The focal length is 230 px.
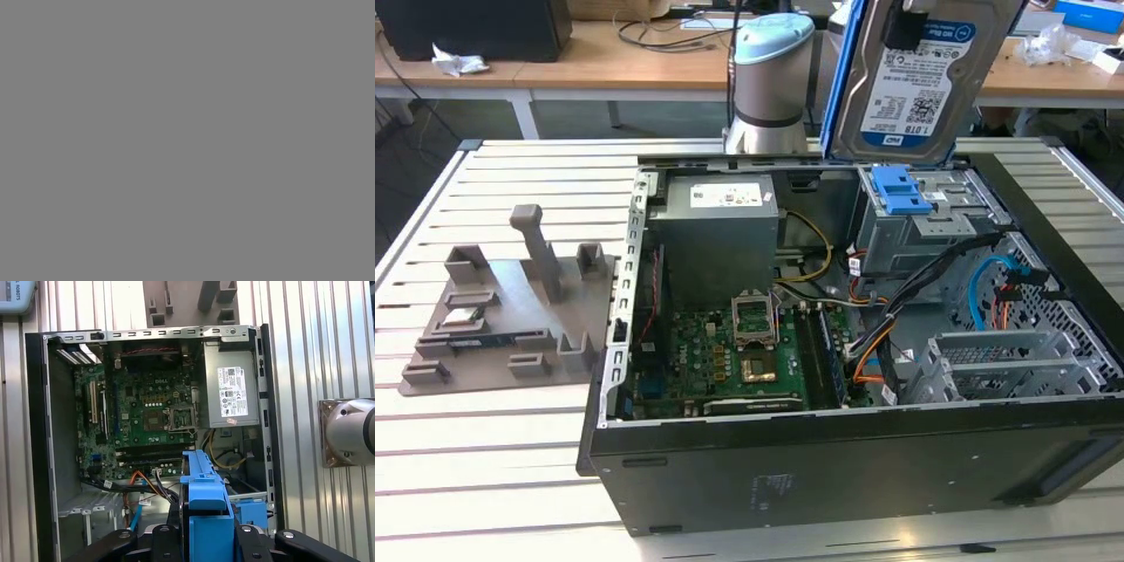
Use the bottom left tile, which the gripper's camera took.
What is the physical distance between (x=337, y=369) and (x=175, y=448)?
0.43 meters

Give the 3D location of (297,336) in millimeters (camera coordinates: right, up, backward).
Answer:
(262, 208, -544)

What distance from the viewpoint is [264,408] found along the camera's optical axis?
0.36m

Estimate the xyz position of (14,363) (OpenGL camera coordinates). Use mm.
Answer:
(-371, 133, -493)

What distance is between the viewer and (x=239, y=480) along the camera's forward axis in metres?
0.46

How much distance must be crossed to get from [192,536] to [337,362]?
23.67 inches

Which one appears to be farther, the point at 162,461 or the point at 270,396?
the point at 162,461

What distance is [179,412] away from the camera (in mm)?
498

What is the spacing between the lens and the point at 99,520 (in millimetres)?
352

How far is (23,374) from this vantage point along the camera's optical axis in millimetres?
494

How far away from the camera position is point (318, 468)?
0.54 m

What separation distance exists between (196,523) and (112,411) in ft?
1.22

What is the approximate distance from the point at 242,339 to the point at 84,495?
0.40 metres

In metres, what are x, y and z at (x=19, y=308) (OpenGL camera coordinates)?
(-0.338, 0.235, -0.464)

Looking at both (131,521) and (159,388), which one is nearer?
(131,521)

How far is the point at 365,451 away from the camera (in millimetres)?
458

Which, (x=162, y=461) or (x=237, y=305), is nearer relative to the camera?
(x=162, y=461)

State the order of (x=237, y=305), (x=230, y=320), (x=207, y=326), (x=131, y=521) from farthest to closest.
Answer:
(x=237, y=305), (x=230, y=320), (x=131, y=521), (x=207, y=326)

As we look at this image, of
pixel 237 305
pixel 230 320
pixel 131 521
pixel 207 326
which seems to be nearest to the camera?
pixel 207 326

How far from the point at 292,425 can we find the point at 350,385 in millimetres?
175

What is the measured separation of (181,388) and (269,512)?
0.963 ft

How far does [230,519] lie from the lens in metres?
0.11

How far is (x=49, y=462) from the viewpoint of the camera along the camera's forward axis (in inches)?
12.95
